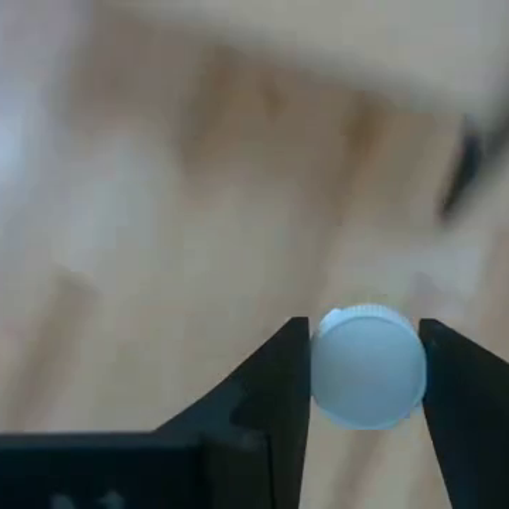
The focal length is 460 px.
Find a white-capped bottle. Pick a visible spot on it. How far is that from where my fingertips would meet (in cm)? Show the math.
Where the fingertips would meet: at (366, 339), depth ≈ 11.0 cm
White-capped bottle: at (369, 366), depth ≈ 9.4 cm
Forward = object depth - fingertip depth = 9.4 - 11.0 = -1.6 cm
Right of the fingertips ≈ -0.1 cm
Down from the fingertips ≈ 0.3 cm
Straight-line distance = √(forward² + right² + down²) = √((-1.6)² + (-0.1)² + 0.3²) = 1.6 cm
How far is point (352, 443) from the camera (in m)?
0.279
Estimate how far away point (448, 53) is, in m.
0.305
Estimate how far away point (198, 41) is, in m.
0.313
